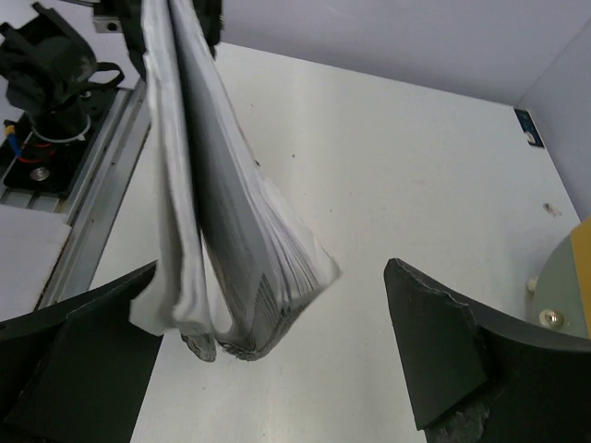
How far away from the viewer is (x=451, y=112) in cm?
68.5

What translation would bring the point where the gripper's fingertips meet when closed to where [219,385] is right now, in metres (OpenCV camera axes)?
(-0.069, 0.139, 0.204)

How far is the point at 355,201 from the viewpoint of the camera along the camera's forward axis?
1.694 ft

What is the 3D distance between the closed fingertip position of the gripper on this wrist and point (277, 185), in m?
0.36

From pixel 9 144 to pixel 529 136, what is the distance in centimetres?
85.5

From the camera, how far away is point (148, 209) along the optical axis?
1.455 ft

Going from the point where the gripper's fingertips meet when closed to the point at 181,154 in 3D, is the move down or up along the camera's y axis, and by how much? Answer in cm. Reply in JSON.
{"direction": "up", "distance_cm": 3.6}

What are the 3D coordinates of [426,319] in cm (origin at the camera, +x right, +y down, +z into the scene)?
(3.9, 2.8, 10.7)

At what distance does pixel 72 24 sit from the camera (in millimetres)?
596

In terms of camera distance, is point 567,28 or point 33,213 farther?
point 567,28

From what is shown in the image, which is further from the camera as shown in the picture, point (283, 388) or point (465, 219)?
point (465, 219)

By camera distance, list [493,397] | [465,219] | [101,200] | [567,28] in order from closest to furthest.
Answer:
[493,397] < [101,200] < [465,219] < [567,28]

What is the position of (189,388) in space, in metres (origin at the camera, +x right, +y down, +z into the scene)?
(-0.103, 0.156, 0.348)

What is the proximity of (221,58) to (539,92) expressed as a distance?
24.80 inches

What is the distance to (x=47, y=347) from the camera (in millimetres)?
74

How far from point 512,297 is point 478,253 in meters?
0.07

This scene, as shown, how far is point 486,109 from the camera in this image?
0.72 m

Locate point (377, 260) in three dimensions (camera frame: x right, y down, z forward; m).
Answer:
(0.106, 0.044, 0.471)

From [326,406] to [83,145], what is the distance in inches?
17.05

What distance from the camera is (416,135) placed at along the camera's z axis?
0.62m

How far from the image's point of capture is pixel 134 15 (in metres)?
0.20

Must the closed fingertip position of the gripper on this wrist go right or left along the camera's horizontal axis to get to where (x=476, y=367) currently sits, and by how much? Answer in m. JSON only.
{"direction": "right", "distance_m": 0.046}

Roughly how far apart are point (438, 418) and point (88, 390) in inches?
3.62

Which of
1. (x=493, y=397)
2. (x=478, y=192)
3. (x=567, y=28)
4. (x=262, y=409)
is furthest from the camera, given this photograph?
(x=567, y=28)

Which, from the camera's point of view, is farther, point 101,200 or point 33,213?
point 101,200

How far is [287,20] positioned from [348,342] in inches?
22.19

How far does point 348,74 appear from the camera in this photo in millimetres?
681
